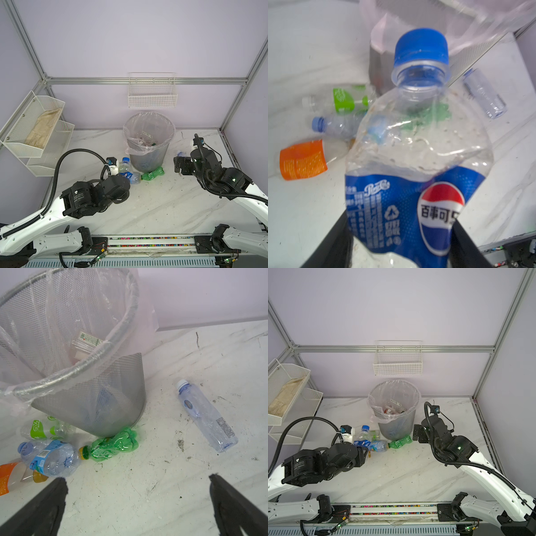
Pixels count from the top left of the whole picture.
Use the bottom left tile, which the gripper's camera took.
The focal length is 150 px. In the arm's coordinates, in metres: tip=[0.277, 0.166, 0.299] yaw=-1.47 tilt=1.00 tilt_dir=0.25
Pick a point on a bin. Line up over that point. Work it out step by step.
Bin: at (109, 397)
Spot straight below the gripper: (164, 487)
Error right in the picture ≈ -0.064 m
Error up in the picture ≈ 0.120 m
Picture right, in the arm's axes = (cos(yaw), sin(yaw)) = (cos(-1.47), sin(-1.47)) = (0.101, -0.995)
Picture up, in the arm's axes = (-sin(yaw), cos(yaw)) = (0.995, 0.101)
Move = error right · picture right + error up · picture up = -0.064 · (0.101, -0.995) + 0.120 · (0.995, 0.101) = (0.113, 0.076) m
New position = tip + move = (0.277, 0.166) + (0.113, 0.076) = (0.390, 0.242) m
Length of the move = √(0.113² + 0.076²) = 0.136 m
Lined up already (within 0.02 m)? 0.136 ≥ 0.02, so no
